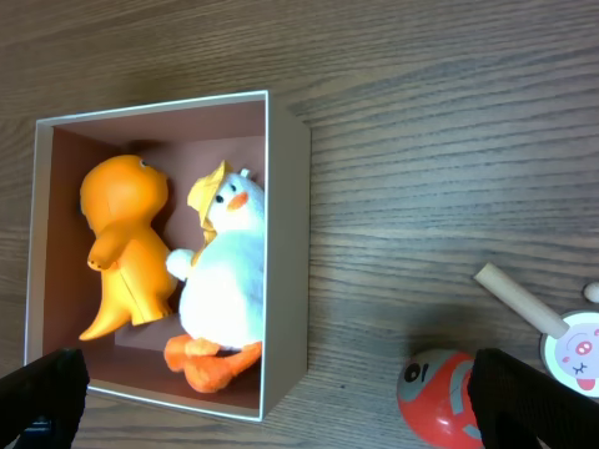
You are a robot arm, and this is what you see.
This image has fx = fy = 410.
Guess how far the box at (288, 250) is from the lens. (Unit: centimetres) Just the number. 27.0
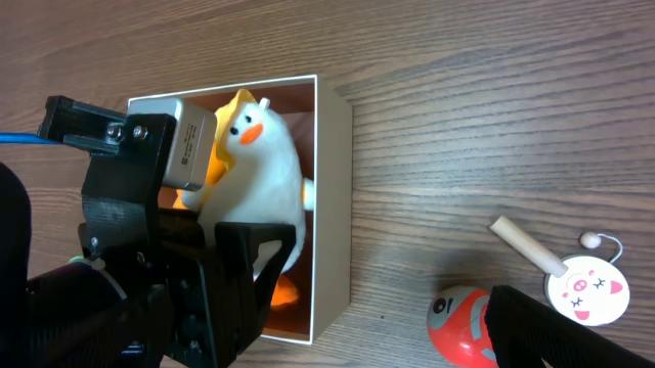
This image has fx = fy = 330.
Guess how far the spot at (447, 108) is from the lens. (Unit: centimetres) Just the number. 29.0
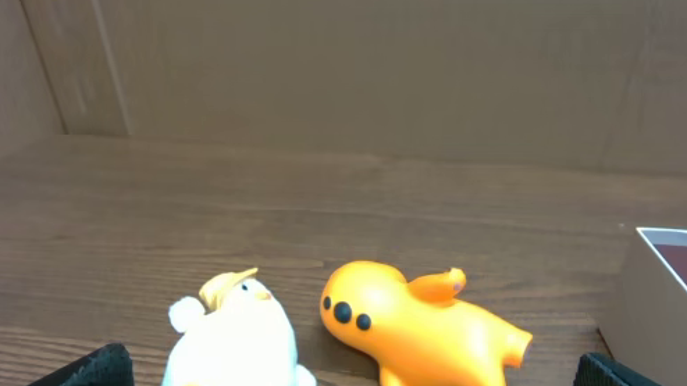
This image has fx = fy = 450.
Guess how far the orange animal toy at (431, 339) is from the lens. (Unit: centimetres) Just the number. 25.9
